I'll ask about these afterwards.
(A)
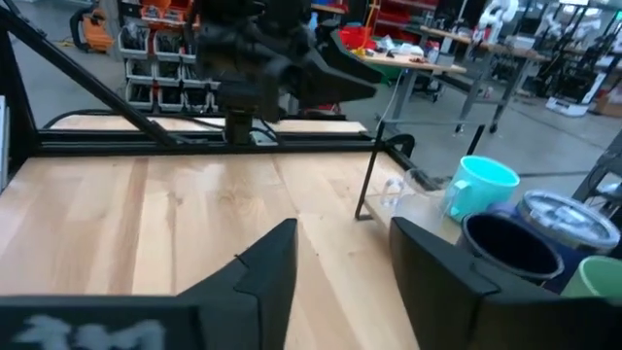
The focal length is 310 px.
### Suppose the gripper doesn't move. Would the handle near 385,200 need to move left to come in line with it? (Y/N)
Y

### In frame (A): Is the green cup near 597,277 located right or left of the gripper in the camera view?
right

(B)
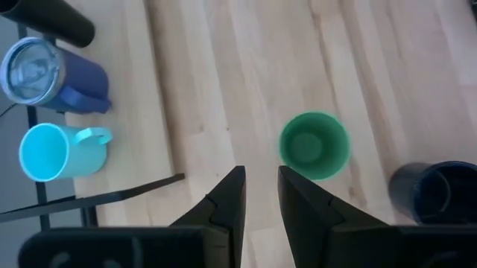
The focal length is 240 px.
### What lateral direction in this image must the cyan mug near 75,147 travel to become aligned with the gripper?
right

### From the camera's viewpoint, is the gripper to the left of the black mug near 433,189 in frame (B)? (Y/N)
Y

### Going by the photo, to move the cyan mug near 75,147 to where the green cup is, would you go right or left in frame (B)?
right

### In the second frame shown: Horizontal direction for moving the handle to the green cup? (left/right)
right

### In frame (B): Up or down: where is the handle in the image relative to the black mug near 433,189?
up

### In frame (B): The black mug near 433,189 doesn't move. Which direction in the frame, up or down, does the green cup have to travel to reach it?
down

